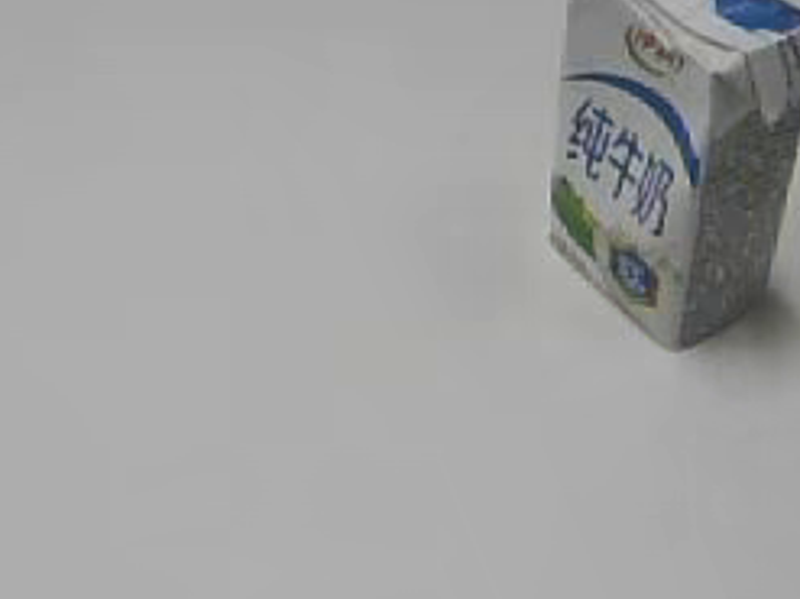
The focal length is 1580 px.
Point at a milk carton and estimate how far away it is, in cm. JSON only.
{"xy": [685, 82], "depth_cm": 43.2}
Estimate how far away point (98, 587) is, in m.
0.427
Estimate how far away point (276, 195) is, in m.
0.548
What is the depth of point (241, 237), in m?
0.532
